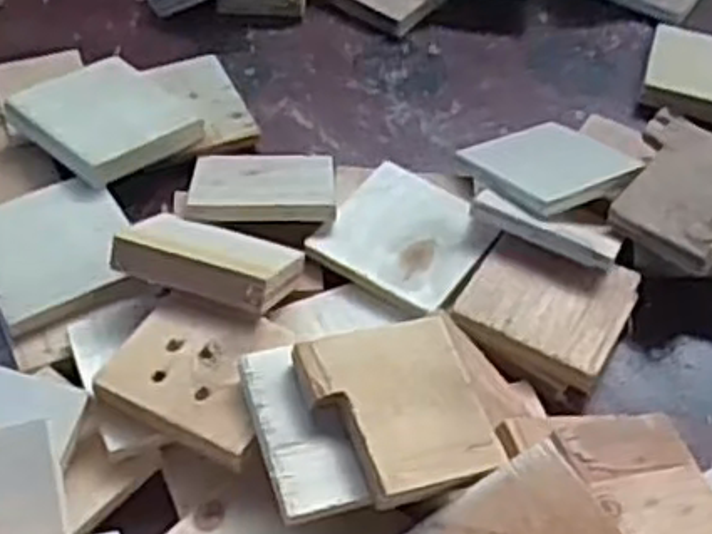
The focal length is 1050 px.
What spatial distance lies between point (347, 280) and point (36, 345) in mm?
179

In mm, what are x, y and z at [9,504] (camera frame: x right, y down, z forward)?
(-163, 112, 490)

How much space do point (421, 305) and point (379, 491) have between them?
5.59 inches

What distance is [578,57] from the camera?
2.629 feet

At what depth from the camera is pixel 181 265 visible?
562 millimetres

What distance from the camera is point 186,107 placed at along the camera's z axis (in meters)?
0.70

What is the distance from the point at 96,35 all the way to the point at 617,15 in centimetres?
39.7

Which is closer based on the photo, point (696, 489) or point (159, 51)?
point (696, 489)

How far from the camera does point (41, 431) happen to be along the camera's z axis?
1.639 feet

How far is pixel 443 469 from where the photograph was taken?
497mm

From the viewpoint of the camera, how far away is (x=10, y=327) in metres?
0.59

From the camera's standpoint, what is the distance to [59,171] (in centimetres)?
67.2

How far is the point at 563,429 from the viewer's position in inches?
20.71

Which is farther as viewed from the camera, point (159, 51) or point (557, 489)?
point (159, 51)

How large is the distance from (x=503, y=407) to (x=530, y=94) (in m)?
0.30

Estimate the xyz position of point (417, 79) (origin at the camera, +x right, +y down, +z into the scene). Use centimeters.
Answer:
(4.5, -13.6, 77.4)

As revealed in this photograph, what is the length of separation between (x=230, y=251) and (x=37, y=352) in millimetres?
119

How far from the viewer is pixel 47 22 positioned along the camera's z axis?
79.5 centimetres

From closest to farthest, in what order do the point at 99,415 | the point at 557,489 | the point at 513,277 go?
the point at 557,489
the point at 99,415
the point at 513,277

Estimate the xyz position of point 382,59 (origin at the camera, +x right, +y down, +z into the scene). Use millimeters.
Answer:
(20, -152, 785)

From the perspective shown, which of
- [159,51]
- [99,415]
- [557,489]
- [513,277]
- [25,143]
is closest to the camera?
[557,489]

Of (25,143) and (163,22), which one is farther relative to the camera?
(163,22)

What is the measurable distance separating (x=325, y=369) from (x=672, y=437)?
0.19m
